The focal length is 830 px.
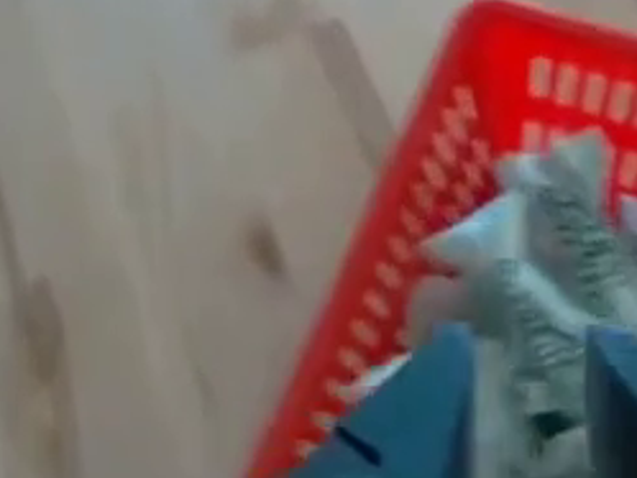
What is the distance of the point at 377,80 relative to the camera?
26.0cm

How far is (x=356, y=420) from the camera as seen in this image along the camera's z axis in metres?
0.079

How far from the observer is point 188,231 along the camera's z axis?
0.828ft

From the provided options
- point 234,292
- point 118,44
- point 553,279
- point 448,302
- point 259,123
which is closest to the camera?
point 553,279

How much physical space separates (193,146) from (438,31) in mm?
84

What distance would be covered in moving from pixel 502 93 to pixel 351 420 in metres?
0.147

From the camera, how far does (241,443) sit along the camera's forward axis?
22.5cm

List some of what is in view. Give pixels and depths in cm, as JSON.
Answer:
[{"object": "crumpled sachet", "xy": [546, 387], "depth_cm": 17.6}]

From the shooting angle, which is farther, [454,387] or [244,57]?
[244,57]

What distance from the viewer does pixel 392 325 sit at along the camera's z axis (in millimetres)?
195

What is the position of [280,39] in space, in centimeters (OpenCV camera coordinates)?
(-1.1, -6.4, 27.3)

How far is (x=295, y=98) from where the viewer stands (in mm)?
263

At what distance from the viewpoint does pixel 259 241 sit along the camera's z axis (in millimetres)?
247

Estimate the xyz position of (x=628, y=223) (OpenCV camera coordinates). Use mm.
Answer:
(80, -4, 206)

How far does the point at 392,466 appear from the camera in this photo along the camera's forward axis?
0.069 meters

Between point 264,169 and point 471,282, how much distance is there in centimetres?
9.3

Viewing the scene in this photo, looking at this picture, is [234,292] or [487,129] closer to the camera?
[487,129]

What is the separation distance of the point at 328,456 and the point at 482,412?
12.2 cm
